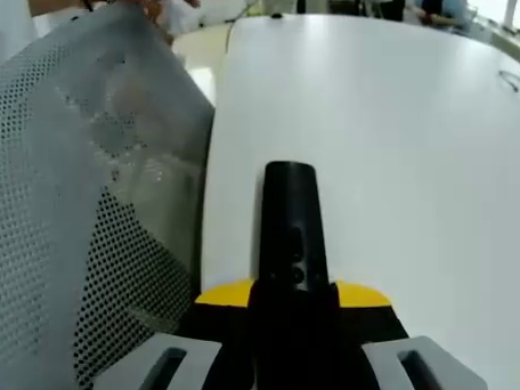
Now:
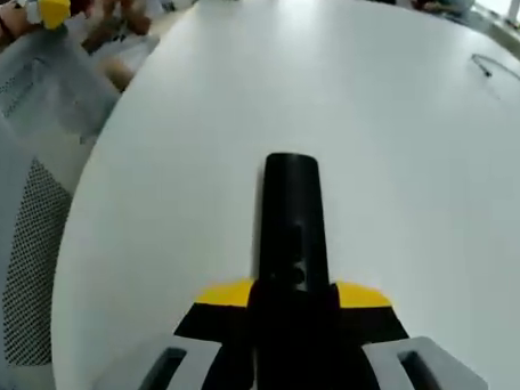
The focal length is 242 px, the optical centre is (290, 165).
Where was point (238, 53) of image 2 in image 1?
[327, 71]
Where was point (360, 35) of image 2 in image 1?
[416, 58]
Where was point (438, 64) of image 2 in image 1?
[481, 83]
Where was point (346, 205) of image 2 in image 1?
[481, 201]
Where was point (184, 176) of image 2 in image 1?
[354, 189]
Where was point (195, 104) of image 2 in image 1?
[321, 118]
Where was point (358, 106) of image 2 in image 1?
[453, 123]
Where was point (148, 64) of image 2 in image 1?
[228, 76]
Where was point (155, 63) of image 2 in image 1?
[236, 75]
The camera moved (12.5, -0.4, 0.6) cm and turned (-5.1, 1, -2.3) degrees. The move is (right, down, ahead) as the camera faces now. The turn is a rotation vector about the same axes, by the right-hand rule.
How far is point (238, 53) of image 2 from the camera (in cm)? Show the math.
Match in image 1: (327, 71)
Lens distortion: too large to triangulate
Depth by eye ~ 30.3 cm
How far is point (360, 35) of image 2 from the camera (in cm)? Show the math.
Match in image 1: (416, 58)
Lens distortion: too large to triangulate
Depth by eye ~ 37.0 cm
